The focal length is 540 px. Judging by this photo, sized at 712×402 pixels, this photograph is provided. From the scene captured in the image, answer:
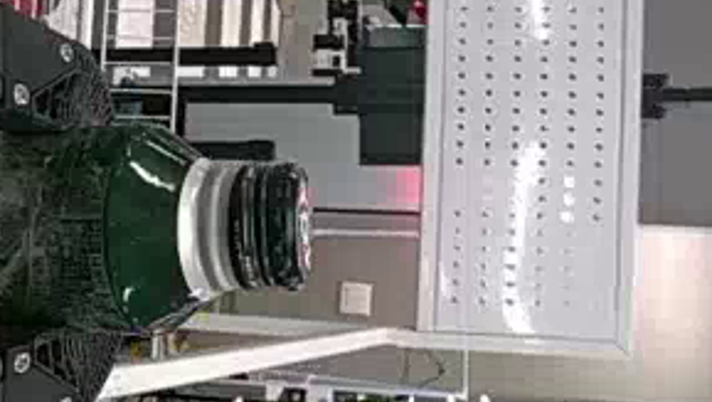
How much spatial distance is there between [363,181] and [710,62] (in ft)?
5.33

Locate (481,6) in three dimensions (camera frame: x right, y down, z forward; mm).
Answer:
(115, -181, 519)

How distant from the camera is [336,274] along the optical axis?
2.14m

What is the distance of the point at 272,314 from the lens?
2.14m

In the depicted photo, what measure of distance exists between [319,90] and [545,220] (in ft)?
3.35

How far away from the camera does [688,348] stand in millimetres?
2078

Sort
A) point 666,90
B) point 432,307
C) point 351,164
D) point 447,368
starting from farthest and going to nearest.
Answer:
point 351,164 > point 447,368 > point 666,90 > point 432,307

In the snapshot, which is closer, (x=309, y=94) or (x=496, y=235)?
(x=496, y=235)

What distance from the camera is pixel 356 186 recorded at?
86.62 inches

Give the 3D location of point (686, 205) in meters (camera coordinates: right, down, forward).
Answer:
(1.464, 0.026, 2.521)

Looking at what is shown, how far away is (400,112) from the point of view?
1463 millimetres

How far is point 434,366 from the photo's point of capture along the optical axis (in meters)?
2.03

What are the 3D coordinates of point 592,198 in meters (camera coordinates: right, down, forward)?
(0.212, -0.002, 0.505)

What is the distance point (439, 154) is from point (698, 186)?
2.42 m

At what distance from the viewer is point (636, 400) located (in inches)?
81.03

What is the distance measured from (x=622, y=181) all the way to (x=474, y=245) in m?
0.14

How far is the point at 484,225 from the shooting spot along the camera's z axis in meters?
0.50

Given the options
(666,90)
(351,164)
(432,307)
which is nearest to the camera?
(432,307)

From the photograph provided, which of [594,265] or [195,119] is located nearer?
[594,265]

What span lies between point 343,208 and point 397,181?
0.805ft

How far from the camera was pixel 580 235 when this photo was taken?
50.1 centimetres

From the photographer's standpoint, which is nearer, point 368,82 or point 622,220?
point 622,220

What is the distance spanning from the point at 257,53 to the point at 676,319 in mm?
1809
